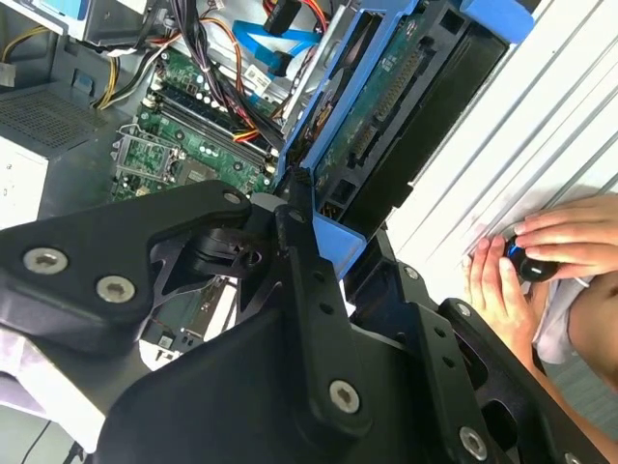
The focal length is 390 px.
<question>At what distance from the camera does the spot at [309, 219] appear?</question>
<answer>The depth at the spot at [309, 219] is 0.118 m.</answer>
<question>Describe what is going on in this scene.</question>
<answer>A black robotic gripper is at a blue-framed computer part beside an open computer case. Inside the case are a green circuit board and bundles of coloured wires. At the right, a person's hands hold a small dark object over a white ridged surface.</answer>
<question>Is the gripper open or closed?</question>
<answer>Partly open.</answer>
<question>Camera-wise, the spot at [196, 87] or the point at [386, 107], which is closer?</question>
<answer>Comparing the spot at [196, 87] and the point at [386, 107], the smaller distance from the camera belongs to the point at [386, 107].</answer>
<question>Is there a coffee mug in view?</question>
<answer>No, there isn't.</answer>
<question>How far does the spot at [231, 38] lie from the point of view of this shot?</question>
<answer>The range from the camera to the spot at [231, 38] is 0.384 m.</answer>
